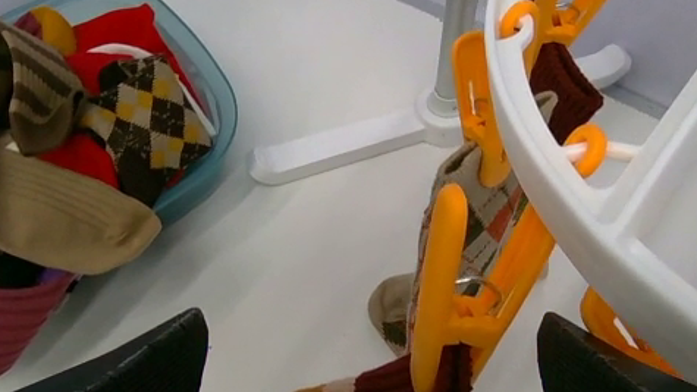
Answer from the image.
> The argyle sock @ (146, 121) — real length?
(A) 0.158 meters (B) 0.066 meters (C) 0.043 meters (D) 0.102 meters
D
> What's the actual width across the argyle sock @ (146, 121)?
(A) 0.064 meters (B) 0.012 meters (C) 0.021 meters (D) 0.036 meters
A
> Give me the range from the camera to the argyle sock @ (146, 121).
(A) 1.676 meters (B) 0.403 meters (C) 0.822 meters (D) 3.416 meters
B
